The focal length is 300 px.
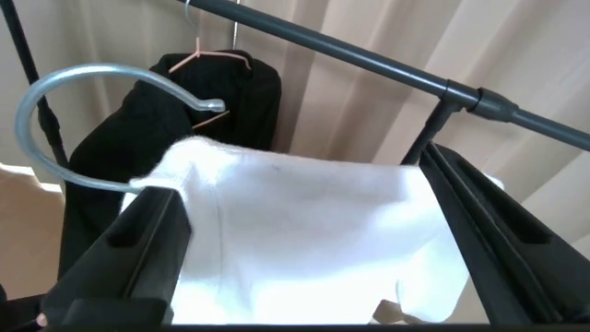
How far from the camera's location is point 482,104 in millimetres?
354

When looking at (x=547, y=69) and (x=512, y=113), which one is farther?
(x=547, y=69)

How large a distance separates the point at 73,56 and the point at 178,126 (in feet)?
1.24

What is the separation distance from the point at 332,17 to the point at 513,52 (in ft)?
1.10

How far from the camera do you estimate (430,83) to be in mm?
362

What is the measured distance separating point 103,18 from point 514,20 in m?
0.79

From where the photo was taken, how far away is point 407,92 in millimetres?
640

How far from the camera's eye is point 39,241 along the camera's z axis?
3.699ft

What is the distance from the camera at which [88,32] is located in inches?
25.68

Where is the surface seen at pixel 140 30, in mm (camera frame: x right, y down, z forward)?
(-326, -290, 635)

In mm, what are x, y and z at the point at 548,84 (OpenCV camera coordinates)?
(482, -153, 549)

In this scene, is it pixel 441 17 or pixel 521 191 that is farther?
pixel 521 191

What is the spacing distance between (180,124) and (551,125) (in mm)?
578

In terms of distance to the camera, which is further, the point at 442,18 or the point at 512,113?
the point at 442,18

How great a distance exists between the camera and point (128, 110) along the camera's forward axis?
55.9cm

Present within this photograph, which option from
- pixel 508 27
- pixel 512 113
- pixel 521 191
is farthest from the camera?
pixel 521 191

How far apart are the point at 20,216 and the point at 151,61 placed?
989 millimetres

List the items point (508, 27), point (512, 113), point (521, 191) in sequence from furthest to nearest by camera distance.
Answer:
point (521, 191), point (508, 27), point (512, 113)

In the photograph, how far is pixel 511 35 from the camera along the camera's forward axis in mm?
513

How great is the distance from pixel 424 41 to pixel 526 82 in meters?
0.21

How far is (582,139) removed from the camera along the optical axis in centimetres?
34.6

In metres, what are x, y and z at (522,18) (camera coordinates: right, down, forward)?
(0.387, -0.247, 0.492)

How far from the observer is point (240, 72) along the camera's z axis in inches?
24.73
